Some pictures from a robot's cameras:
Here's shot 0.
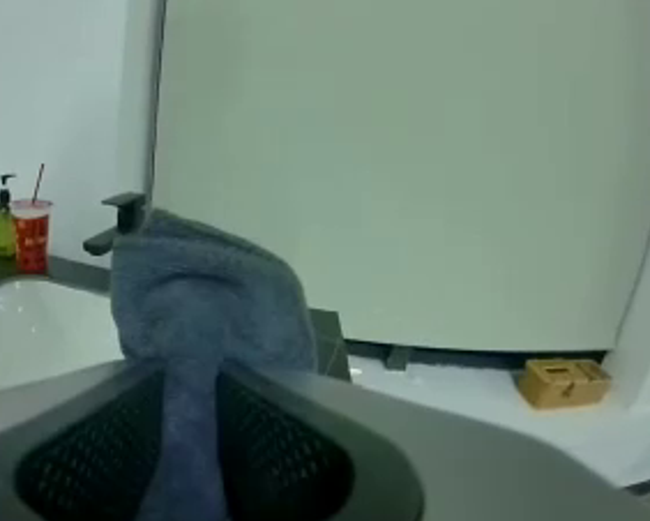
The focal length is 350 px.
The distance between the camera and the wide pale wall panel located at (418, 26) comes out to 73.3 cm.
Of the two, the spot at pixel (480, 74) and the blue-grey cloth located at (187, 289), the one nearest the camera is the blue-grey cloth located at (187, 289).
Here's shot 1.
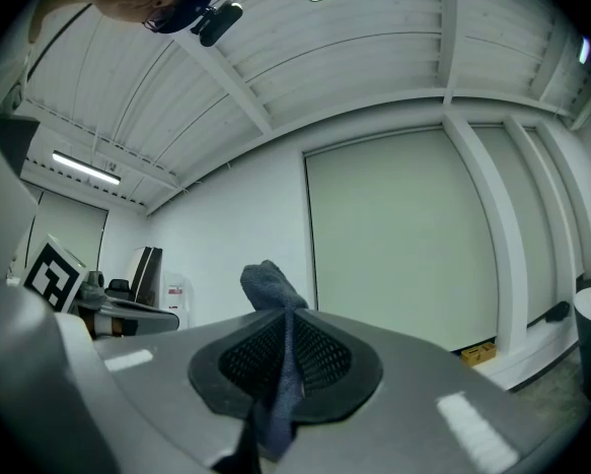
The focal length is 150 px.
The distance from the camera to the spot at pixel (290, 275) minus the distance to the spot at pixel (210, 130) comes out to -21.8 cm.
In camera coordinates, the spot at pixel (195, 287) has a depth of 154.3 cm.
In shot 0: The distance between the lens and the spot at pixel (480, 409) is 97.9 cm.
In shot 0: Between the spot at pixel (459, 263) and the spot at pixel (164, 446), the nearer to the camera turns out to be the spot at pixel (164, 446).
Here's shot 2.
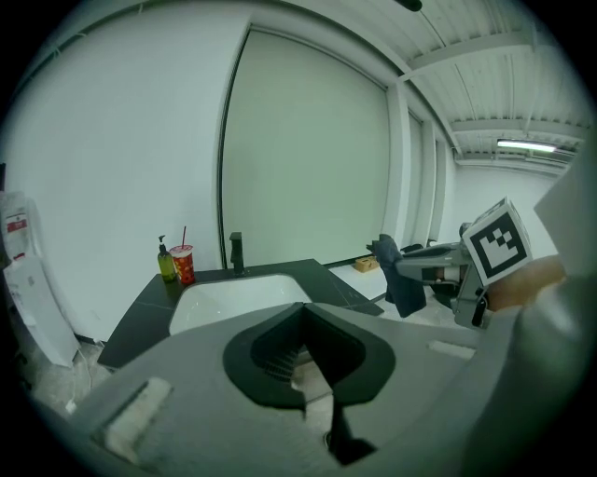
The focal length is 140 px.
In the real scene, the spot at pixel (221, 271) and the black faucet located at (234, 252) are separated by 12.6 cm, point to point.
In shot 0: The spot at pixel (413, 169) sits 83.9 cm from the camera.
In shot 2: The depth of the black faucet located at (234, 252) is 52.5 cm.
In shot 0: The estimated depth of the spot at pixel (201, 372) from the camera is 10.6 cm.
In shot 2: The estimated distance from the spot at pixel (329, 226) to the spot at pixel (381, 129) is 115.5 cm.
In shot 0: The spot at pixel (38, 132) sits 58.6 cm from the camera.
